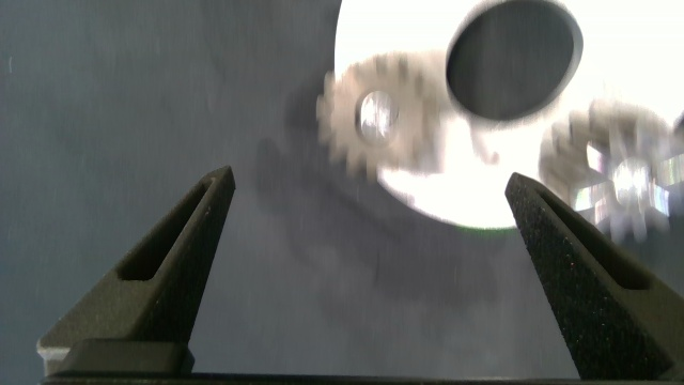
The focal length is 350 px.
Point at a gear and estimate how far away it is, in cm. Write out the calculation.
Pixel: (376, 106)
Opposite edges: (319, 137), (435, 96)
Size in pixels = sqrt((435 - 319)^2 + (137 - 96)^2) = 123 px
Physical size: about 5.3 cm
Depth = focal length * physical size / size in pixels = 350 * 5.3 / 123 = 15.1 cm
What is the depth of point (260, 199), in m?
0.175
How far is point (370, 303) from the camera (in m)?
0.198
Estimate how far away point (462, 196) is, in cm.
16.0
